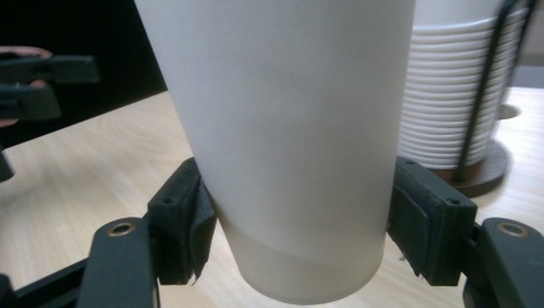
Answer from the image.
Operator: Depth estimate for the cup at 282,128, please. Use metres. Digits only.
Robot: 0.048
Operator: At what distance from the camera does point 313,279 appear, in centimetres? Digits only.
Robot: 6.8
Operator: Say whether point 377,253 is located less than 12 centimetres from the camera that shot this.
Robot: yes
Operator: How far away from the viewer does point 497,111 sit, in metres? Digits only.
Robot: 0.191
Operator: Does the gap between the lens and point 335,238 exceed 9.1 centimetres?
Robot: no
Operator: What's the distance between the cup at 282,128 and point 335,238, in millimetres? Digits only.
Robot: 29
